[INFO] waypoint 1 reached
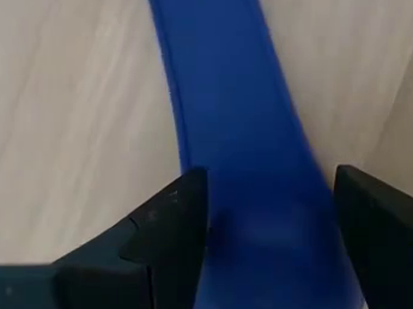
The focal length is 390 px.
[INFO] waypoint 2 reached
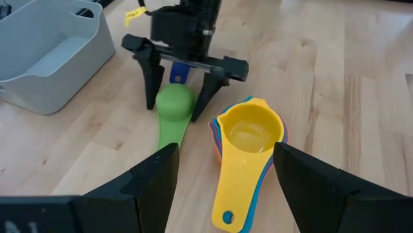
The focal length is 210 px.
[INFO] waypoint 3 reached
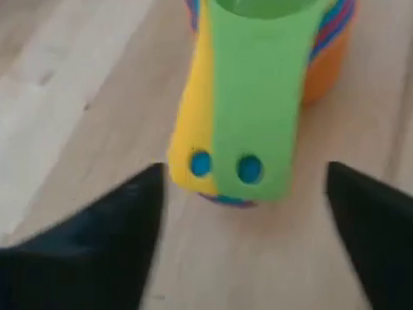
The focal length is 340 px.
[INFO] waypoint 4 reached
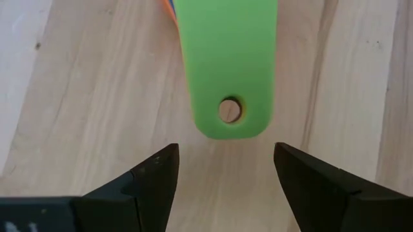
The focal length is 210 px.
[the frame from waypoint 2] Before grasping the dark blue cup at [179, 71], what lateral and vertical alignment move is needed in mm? left: 59 mm and up: 10 mm
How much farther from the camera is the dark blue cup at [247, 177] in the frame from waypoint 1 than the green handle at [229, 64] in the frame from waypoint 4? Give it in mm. 32 mm
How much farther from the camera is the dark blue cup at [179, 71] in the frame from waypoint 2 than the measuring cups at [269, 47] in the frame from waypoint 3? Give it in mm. 203 mm
